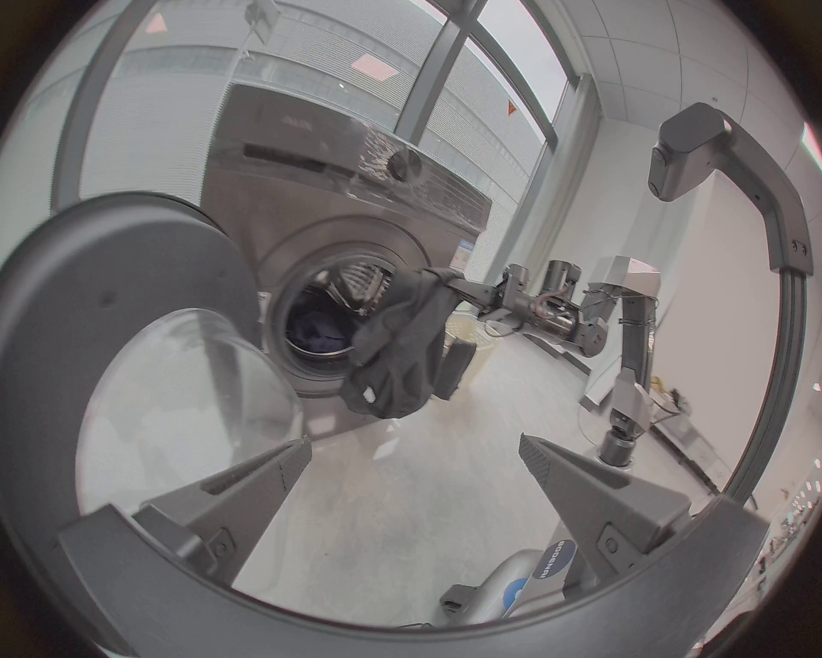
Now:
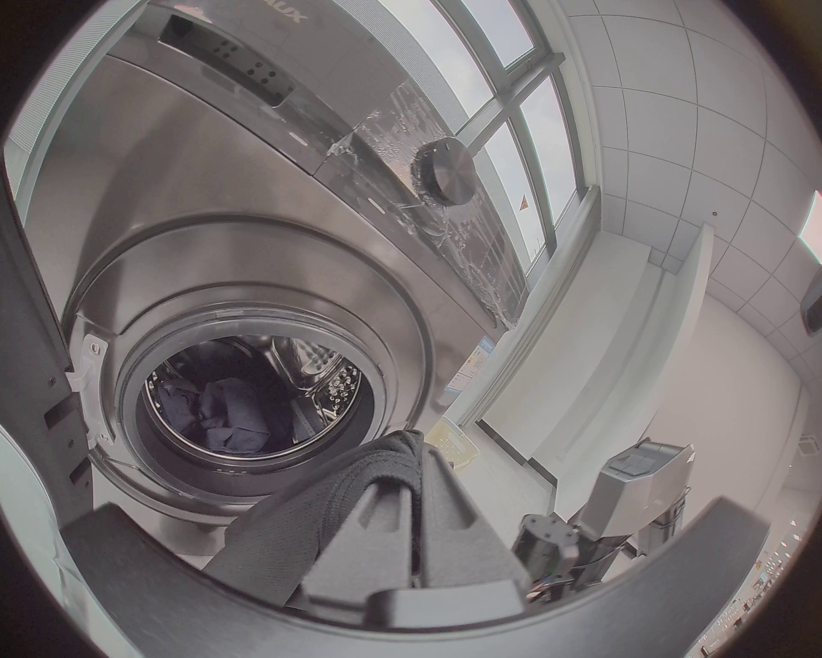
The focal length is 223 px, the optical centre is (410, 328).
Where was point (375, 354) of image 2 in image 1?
[395, 263]
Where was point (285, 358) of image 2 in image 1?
[341, 291]
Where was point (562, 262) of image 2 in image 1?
[566, 156]
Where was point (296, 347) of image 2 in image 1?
[347, 282]
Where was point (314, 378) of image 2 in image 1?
[363, 301]
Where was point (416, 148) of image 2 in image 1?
[385, 162]
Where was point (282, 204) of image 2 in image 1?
[337, 210]
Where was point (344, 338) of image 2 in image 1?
[377, 256]
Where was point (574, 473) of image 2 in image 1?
[605, 362]
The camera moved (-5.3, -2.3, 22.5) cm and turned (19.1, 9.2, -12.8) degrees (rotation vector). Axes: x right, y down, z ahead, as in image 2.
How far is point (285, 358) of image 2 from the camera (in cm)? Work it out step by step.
Match in image 1: (341, 291)
Lens distortion: too large to triangulate
Depth by eye ≈ 47.6 cm
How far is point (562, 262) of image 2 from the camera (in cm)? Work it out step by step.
Match in image 1: (566, 156)
Lens distortion: too large to triangulate
Depth by eye ≈ 175.7 cm
